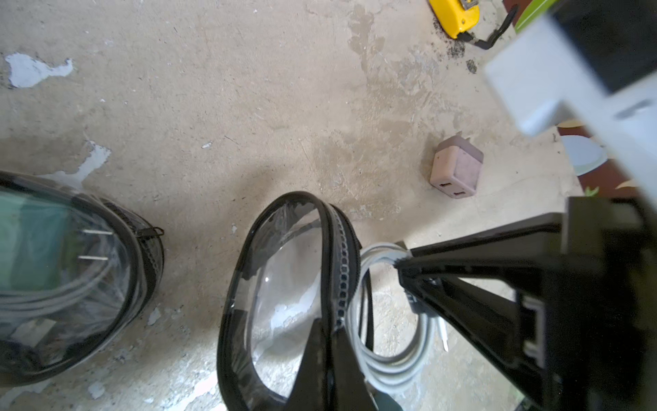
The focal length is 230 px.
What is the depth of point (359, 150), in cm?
21.2
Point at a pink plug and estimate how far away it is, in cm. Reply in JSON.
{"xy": [456, 171], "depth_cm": 21.5}
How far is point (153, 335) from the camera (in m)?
0.14
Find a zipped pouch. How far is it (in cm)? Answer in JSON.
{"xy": [63, 277], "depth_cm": 11.3}
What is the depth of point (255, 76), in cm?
18.8
